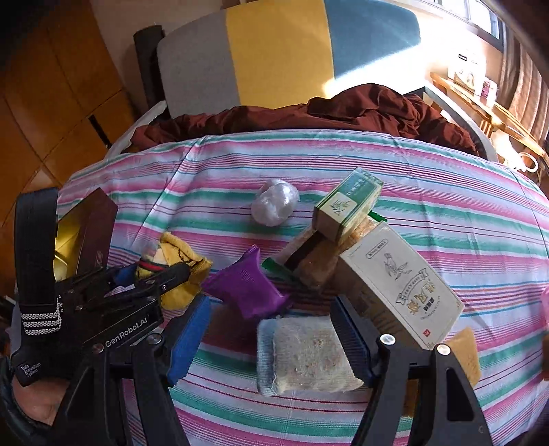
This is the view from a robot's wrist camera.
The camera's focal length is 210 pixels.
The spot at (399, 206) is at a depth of 20.6 centimeters.
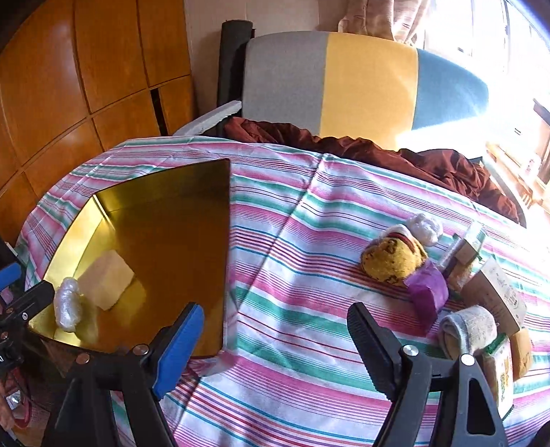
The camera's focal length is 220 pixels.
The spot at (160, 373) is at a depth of 5.6 centimeters.
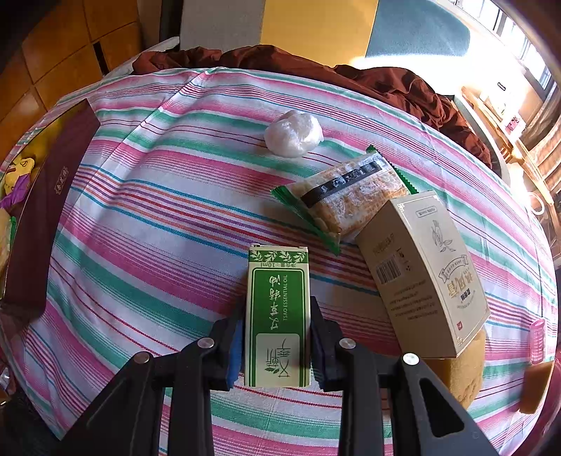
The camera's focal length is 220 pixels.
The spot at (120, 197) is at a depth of 14.9 centimeters.
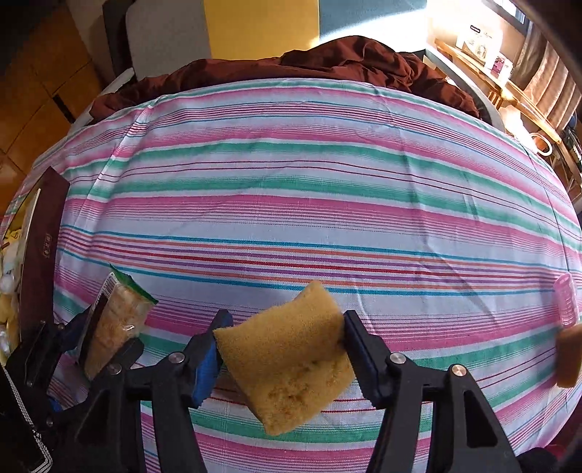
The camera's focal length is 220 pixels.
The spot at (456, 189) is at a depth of 16.7 centimeters.
